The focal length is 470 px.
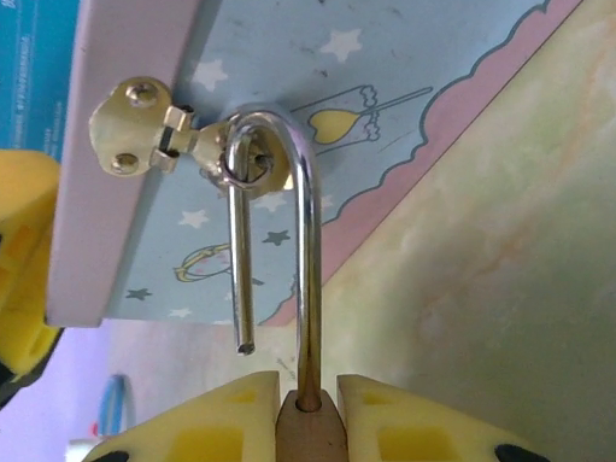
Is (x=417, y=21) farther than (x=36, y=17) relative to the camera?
No

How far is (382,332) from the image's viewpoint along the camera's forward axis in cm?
11.6

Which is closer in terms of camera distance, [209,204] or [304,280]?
[304,280]

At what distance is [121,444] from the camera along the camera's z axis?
6.7 cm

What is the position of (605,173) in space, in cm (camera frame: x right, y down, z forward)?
(4.6, -0.9, 7.2)

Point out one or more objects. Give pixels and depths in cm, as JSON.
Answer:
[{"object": "cartoon tin", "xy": [397, 69], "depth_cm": 8.8}, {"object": "metal hasp", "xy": [142, 135], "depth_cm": 8.7}, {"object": "padlock", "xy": [309, 455], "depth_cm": 7.4}]

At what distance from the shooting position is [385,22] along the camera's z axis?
0.263 ft

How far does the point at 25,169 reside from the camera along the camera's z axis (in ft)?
0.45

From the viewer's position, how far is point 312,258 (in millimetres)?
85

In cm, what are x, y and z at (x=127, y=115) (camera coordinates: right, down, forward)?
(-3.3, -2.1, 8.4)

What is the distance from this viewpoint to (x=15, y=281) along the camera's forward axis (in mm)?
131

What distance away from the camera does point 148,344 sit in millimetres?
385

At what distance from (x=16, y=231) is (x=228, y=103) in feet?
0.25

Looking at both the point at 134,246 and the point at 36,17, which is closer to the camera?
the point at 134,246

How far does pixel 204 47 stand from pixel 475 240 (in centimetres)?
6.2

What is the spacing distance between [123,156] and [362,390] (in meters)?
0.06

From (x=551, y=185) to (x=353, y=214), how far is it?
1.90 inches

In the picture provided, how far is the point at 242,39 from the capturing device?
0.08 meters
